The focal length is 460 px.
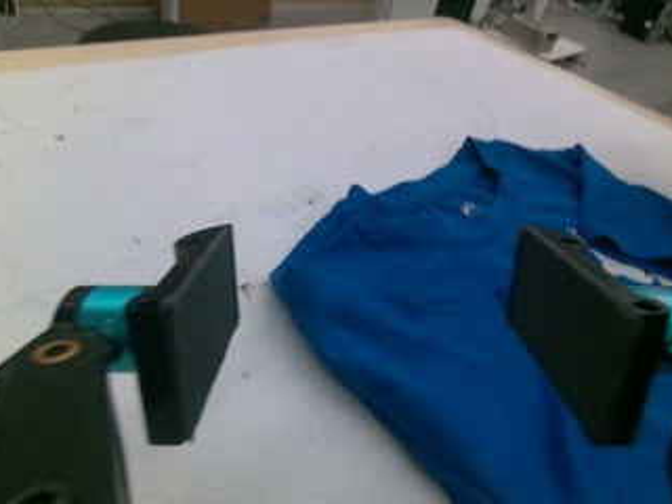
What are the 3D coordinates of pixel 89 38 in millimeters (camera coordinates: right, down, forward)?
(-493, -426, 901)

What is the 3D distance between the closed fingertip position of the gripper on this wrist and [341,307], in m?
0.074

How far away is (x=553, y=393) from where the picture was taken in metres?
0.189

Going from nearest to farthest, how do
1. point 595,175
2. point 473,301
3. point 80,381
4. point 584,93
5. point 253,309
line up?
point 80,381 → point 253,309 → point 473,301 → point 595,175 → point 584,93

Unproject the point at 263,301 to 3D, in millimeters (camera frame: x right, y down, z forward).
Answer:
(-32, 22, 202)

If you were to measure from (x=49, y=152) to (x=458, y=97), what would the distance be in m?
0.329

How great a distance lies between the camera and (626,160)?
387mm

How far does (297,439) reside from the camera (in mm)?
159

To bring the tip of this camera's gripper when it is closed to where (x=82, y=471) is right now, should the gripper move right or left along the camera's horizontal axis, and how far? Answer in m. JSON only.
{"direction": "left", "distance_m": 0.036}

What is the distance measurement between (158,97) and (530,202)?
260 millimetres

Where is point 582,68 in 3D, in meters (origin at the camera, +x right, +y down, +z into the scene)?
(1.553, -1.157, 2.856)

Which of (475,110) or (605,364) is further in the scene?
(475,110)

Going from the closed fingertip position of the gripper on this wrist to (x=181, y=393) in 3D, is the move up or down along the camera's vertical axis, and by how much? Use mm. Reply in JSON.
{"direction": "down", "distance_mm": 22}

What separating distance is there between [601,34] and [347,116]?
4.241 m

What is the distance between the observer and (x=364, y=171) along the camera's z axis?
29.4cm

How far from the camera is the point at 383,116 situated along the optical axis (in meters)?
0.357

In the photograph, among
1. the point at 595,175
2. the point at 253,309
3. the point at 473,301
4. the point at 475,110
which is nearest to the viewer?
the point at 253,309

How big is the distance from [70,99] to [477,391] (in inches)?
11.64

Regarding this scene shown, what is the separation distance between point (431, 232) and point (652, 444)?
134 mm

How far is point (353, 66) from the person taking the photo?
1.391 ft

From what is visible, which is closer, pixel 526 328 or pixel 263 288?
pixel 526 328

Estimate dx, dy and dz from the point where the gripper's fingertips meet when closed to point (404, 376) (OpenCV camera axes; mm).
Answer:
(17, 47, 66)

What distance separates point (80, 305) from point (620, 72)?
3652 mm

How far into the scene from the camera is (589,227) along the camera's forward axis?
0.291 meters

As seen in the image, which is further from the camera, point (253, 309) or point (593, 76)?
point (593, 76)

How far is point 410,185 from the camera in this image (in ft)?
0.936

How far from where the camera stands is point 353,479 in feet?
0.502
